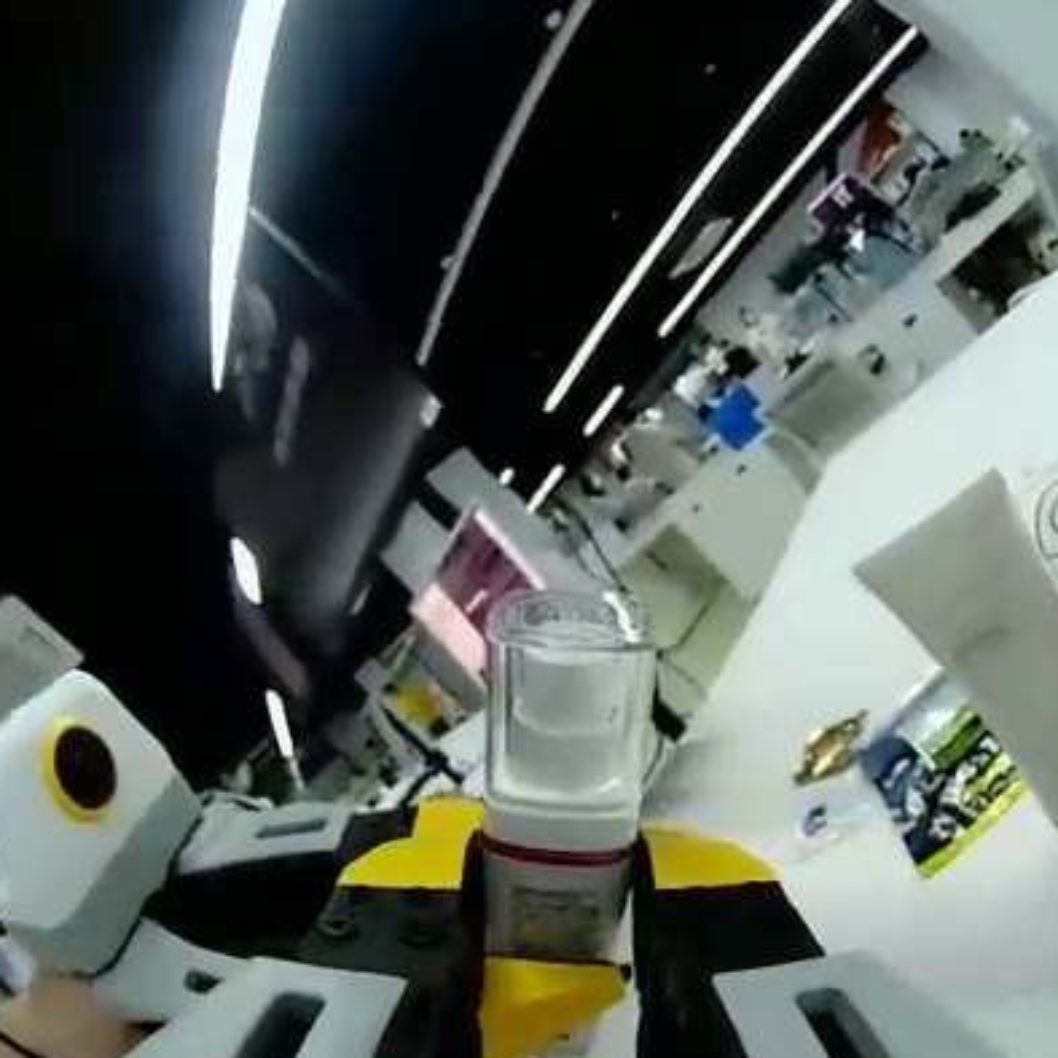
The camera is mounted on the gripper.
Operator: Which one, the white tube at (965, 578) or the small bottle at (573, 659), is not the rightmost of the two?
Robot: the small bottle
Operator: If the white tube and the small bottle at (573, 659) were packed into a tray keeping their left-to-right order from the photo, which end would the small bottle at (573, 659) go in, left or right?
Robot: left
Operator: Making a collage where they overlap and the real depth order is kept, which of the small bottle at (573, 659) or the white tube goes in front?
Robot: the small bottle
